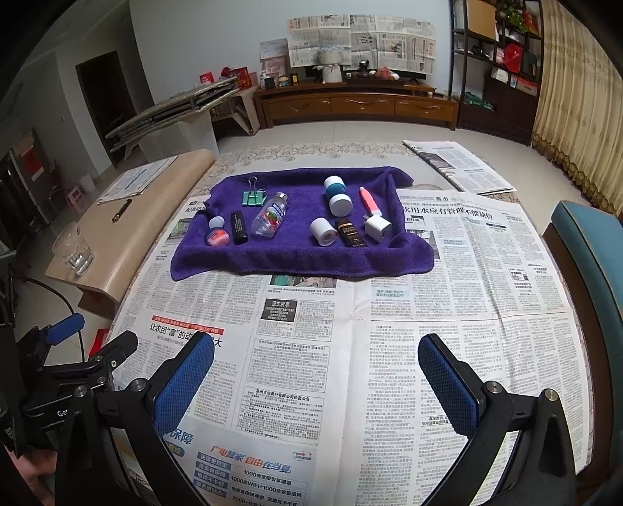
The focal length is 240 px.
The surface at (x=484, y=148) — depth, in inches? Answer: Roughly 58.2 inches.
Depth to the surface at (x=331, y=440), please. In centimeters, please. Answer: Its depth is about 18.9 centimeters.
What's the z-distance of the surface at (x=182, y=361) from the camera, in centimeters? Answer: That's 7.9 centimeters.
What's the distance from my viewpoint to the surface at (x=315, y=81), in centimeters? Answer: The camera is 164.2 centimeters from the surface at (x=315, y=81).
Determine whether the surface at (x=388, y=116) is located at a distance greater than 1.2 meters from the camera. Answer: Yes
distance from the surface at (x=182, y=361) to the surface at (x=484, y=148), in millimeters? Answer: Roughly 2286 millimeters.
